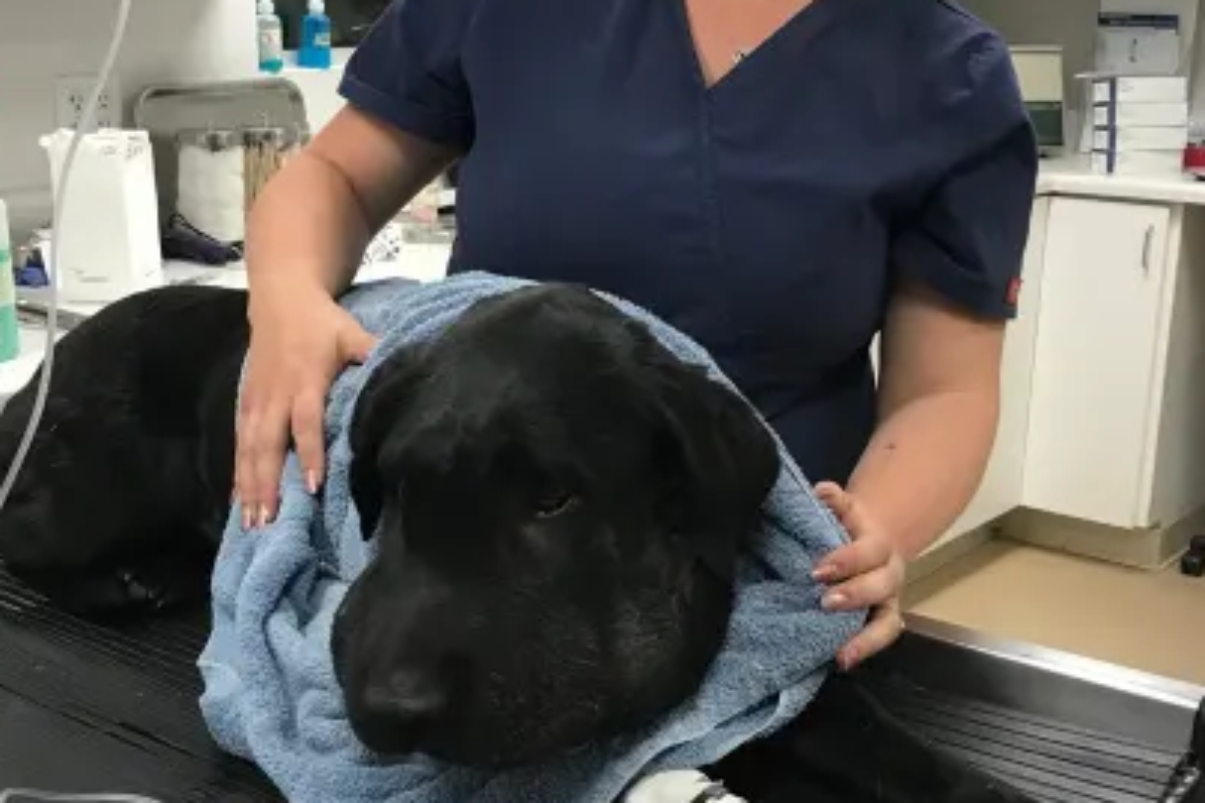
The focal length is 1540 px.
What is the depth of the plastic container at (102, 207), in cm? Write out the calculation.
Endpoints: (96, 129), (116, 300)
True size ≈ 21.8 cm
Size in the image = sqrt((116 - 96)^2 + (300 - 129)^2) = 172 px
Distance from the camera = focal length * true size / size in the image = 1540 * 21.8 / 172 = 195.2 cm
